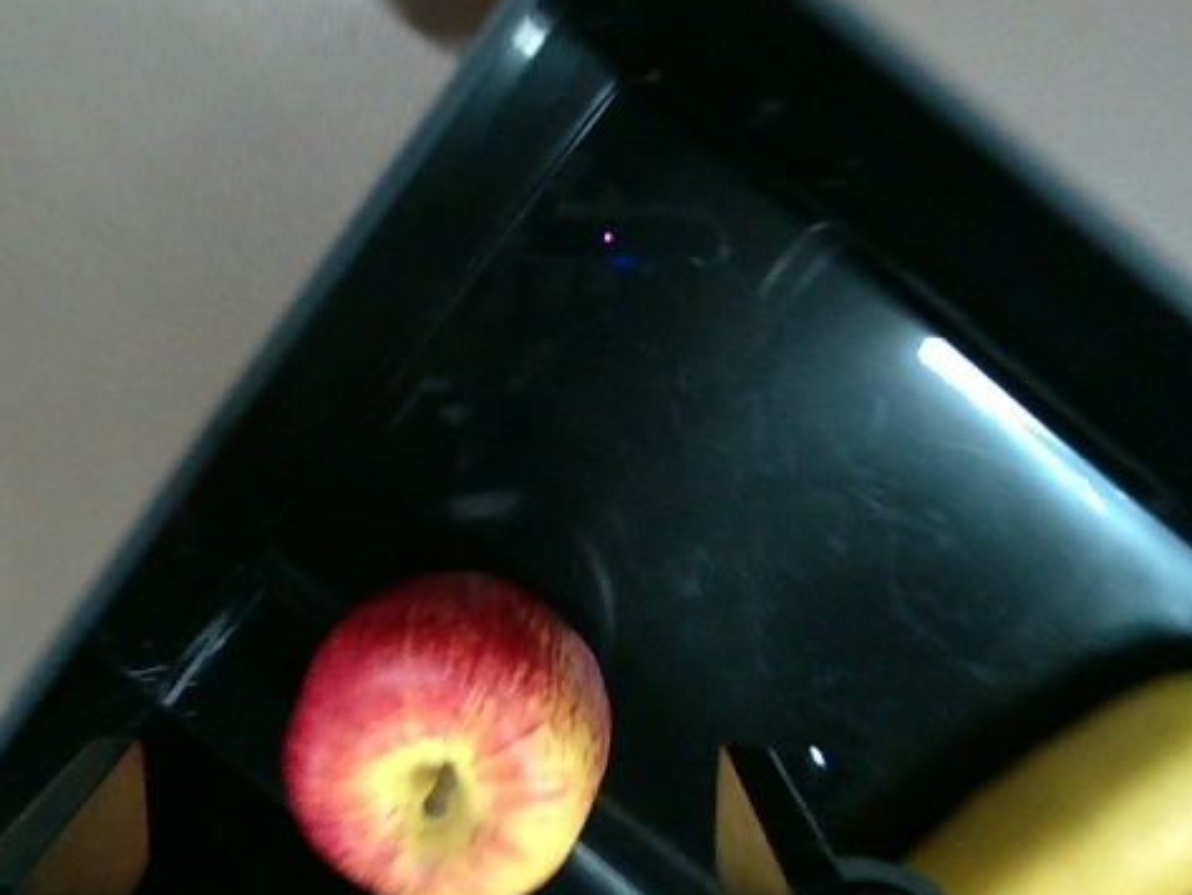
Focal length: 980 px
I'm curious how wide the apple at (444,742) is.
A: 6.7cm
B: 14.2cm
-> A
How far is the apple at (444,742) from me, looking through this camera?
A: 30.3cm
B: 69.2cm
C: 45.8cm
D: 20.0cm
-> D
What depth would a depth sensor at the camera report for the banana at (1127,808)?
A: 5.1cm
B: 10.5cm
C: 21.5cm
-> C
